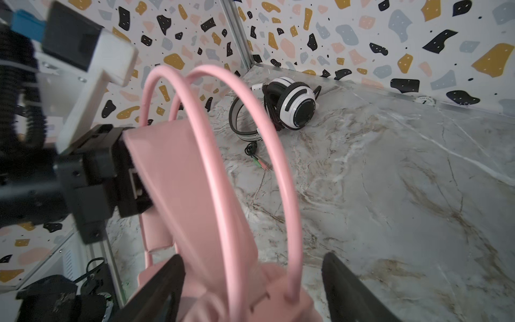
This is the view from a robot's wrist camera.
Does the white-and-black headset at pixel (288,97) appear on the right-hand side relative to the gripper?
Yes.
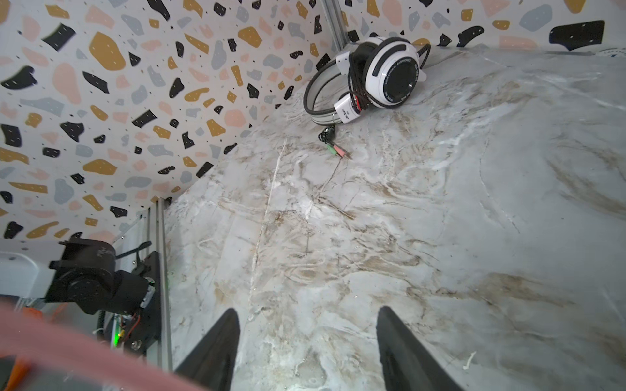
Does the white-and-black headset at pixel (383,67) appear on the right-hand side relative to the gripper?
Yes.
